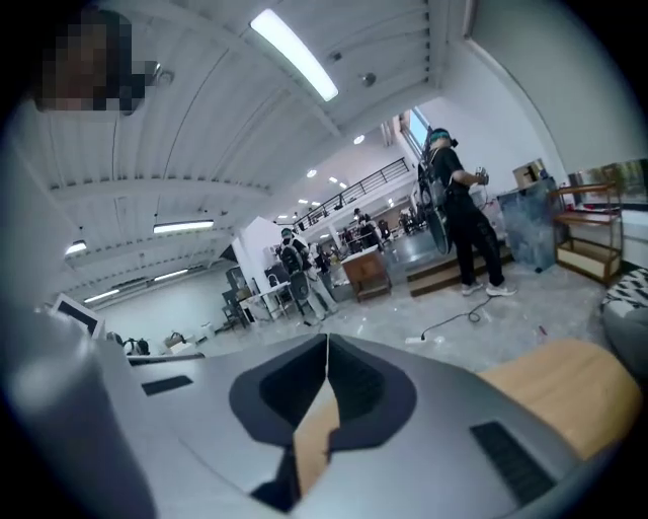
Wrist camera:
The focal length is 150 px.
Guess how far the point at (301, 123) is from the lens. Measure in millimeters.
about 1747 millimeters

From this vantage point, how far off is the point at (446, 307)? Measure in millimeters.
about 1295 millimeters

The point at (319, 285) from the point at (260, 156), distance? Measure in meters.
about 2.327 meters

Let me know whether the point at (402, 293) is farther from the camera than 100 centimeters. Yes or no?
yes

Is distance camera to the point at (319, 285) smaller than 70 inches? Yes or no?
no

